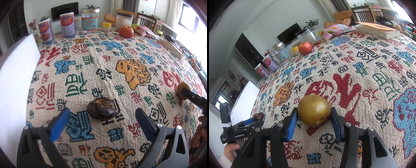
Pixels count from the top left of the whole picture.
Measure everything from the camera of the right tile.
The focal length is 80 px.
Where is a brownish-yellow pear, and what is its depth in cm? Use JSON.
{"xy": [314, 110], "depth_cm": 9.9}
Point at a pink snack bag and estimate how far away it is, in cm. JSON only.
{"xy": [336, 30], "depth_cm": 31.1}
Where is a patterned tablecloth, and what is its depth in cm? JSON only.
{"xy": [370, 67], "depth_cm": 12.9}
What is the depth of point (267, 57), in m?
0.418
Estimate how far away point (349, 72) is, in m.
0.156
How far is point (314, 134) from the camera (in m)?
0.114
